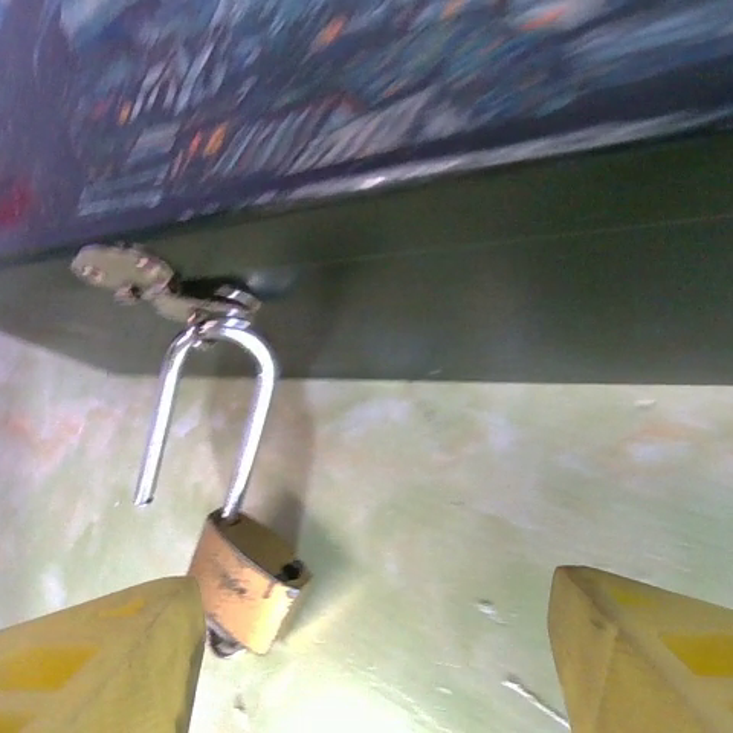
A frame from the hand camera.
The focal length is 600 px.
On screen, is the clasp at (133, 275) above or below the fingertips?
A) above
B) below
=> A
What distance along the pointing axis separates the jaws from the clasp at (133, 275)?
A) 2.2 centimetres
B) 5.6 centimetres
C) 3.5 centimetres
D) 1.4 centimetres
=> C
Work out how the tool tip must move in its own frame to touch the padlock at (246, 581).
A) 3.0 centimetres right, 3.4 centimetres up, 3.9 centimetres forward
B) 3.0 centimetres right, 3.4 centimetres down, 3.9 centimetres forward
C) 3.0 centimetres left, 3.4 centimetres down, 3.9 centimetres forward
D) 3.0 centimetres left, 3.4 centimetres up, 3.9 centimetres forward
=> C
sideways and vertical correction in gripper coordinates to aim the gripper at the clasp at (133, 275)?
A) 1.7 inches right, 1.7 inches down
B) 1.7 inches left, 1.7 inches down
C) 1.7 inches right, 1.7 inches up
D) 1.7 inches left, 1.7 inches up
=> D
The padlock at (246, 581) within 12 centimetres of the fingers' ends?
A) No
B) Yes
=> B
